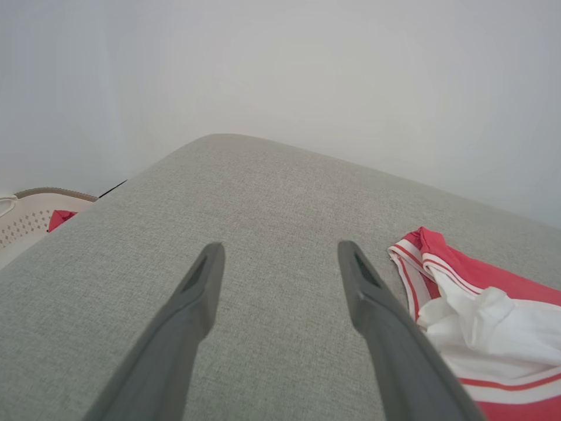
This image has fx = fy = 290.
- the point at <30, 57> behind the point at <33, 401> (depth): 35 centimeters
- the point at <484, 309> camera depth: 20 centimeters
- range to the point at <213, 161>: 40 centimeters
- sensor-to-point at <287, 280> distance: 25 centimeters
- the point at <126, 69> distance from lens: 69 centimeters
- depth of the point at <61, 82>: 59 centimeters
